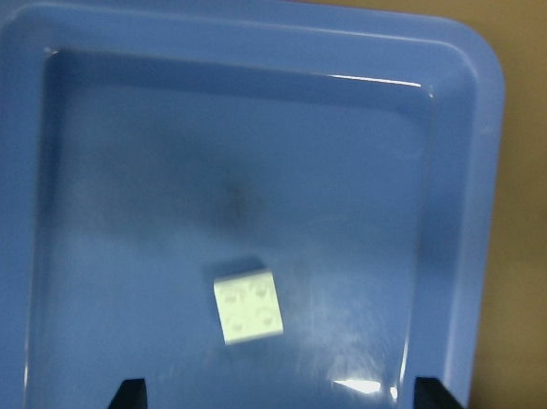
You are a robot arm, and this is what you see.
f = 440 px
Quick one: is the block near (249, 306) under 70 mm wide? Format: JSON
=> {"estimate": true}
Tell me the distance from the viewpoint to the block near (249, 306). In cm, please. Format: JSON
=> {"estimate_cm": 22.8}
